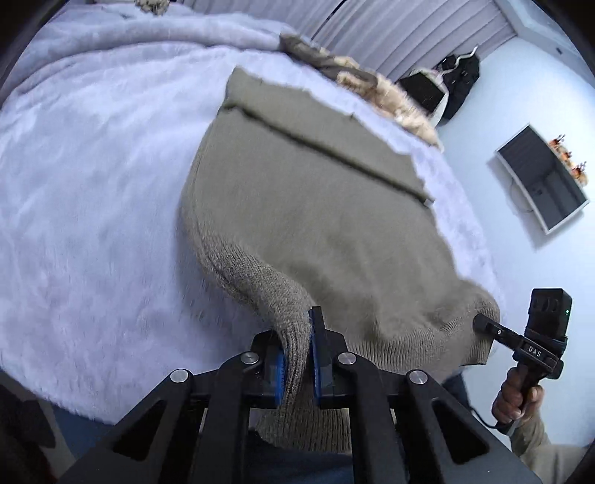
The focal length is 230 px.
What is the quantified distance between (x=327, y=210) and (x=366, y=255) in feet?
0.20

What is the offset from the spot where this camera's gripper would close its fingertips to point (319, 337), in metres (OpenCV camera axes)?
(0.009, -0.001, -0.042)

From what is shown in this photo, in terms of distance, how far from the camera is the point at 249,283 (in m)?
0.10

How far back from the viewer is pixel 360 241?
0.792 ft

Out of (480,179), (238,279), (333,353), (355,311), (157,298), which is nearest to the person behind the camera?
(333,353)

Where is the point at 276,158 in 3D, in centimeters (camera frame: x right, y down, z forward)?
(-2.6, -11.0, 24.6)

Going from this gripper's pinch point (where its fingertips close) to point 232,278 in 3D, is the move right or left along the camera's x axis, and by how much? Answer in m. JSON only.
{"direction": "left", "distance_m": 0.030}

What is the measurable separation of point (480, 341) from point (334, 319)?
0.671ft

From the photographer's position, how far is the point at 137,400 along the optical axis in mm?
87

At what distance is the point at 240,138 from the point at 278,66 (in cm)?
41.9

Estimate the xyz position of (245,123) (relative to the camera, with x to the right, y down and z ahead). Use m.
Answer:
(-0.068, -0.166, 0.252)

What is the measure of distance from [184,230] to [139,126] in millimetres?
142

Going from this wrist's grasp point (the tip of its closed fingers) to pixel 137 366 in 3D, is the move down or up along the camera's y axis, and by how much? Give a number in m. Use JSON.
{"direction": "down", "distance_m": 0.032}

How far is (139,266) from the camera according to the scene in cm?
12.5

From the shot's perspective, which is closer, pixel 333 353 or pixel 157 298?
pixel 333 353

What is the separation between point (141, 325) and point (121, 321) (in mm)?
14

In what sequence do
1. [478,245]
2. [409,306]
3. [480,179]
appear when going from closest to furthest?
1. [409,306]
2. [478,245]
3. [480,179]

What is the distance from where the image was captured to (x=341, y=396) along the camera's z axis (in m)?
0.06

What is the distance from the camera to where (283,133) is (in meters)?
0.28

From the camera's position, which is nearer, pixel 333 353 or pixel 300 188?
pixel 333 353

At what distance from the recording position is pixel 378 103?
2.186ft

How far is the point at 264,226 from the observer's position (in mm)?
190

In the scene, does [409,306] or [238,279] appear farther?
[409,306]

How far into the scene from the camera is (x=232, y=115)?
24.5 centimetres

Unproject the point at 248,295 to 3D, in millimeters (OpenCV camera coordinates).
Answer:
(-23, 18, 101)

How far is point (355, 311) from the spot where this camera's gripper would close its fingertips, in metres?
0.07

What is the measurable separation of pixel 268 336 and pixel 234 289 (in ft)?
0.09
